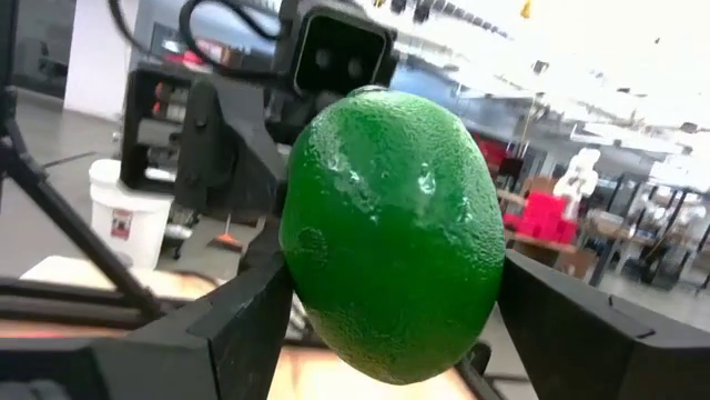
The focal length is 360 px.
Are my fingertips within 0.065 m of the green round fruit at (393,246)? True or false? True
